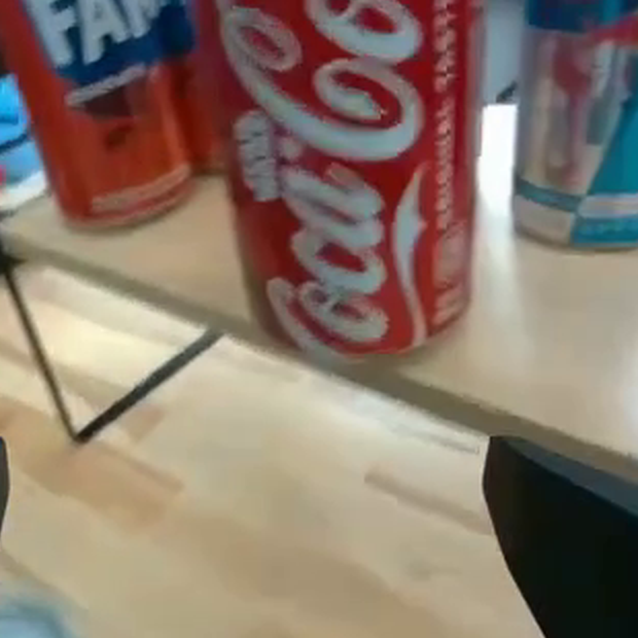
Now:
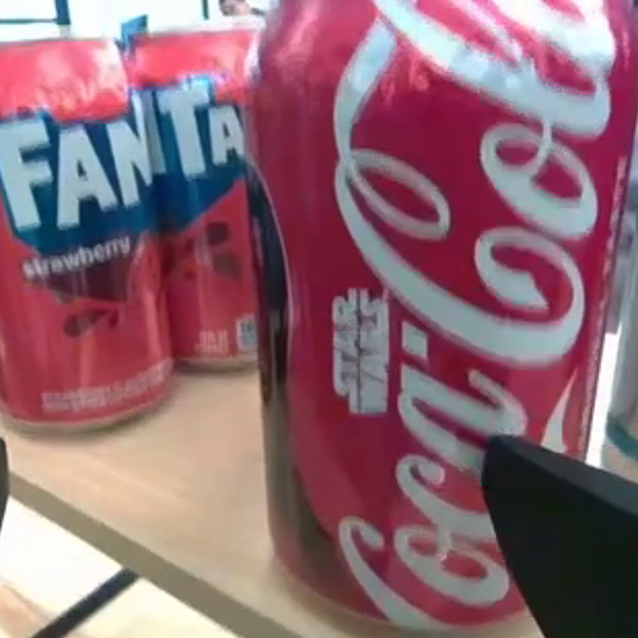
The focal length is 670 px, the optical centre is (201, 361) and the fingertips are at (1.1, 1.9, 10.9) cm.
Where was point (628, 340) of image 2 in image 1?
[523, 109]
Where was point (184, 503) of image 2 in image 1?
[206, 265]
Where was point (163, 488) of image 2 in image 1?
[190, 257]
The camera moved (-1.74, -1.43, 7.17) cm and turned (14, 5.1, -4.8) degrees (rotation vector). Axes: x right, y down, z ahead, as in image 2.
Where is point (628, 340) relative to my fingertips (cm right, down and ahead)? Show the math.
Same point in image 1: (523, 109)
Lens distortion: small
Corrected for the turn = (523, 109) rotated by (-14, -5.1, 4.8) degrees = (449, 311)
Disparity in x = 449 − 628 = -179 px
Pixels from centre = 449 − 201 = 248 px
Depth = (focal length × move right − pixels from centre × move ahead) ÷ disparity = (670 × (-1.74) − 248 × 7.17) ÷ (-179) = (-1165.8 − 1778.16) ÷ (-179) = -2943.96 ÷ (-179) = 16.4 cm
Right of the camera = (x − centre x) × depth ÷ focal length = (628 − 201) × 16.4 ÷ 670 = 10.5 cm
Down from the camera = (y − centre y) × depth ÷ focal length = (340 − 361) × 16.4 ÷ 670 = -0.5 cm
From the fingertips = (right, down, depth) − fingertips = (10.5, -0.5, 16.4) − (1.1, 1.9, 10.9) = (9.4, -2.4, 5.5) cm
Between the fingers? no
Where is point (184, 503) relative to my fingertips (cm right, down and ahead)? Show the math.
Same point in image 1: (206, 265)
Lens distortion: small
Corrected for the turn = (206, 265) rotated by (-14, -5.1, 4.8) degrees = (147, 428)
Disparity in y = 428 − 503 = -75 px
Pixels from centre = 428 − 361 = 67 px
Depth = (focal length × move down − pixels from centre × move ahead) ÷ disparity = (670 × (-1.43) − 67 × 7.17) ÷ (-75) = (-958.1 − 480.39) ÷ (-75) = -1438.49 ÷ (-75) = 19.2 cm
Right of the camera = (x − centre x) × depth ÷ focal length = (184 − 201) × 19.2 ÷ 670 = -0.5 cm
Down from the camera = (y − centre y) × depth ÷ focal length = (503 − 361) × 19.2 ÷ 670 = 4.1 cm
From the fingertips = (right, down, depth) − fingertips = (-0.5, 4.1, 19.2) − (1.1, 1.9, 10.9) = (-1.6, 2.2, 8.3) cm
Between the fingers? no
